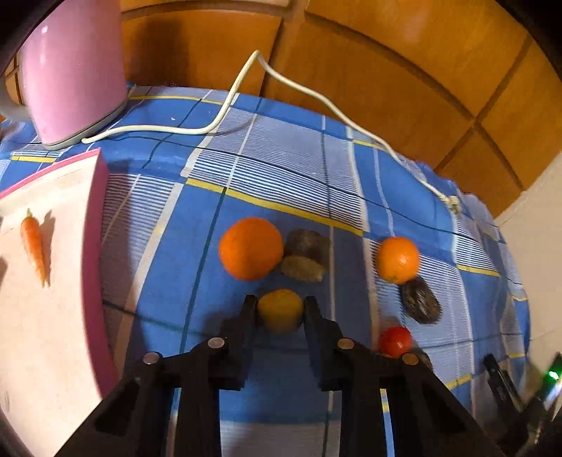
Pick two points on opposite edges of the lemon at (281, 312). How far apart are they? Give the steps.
True span: about 2.5 cm
Edge pixels: (277, 289), (285, 333)
Span in the image = sqrt((285 - 277)^2 + (333 - 289)^2) = 45 px
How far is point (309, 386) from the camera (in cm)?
11.5
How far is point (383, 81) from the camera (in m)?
0.239
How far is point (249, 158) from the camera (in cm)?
19.5
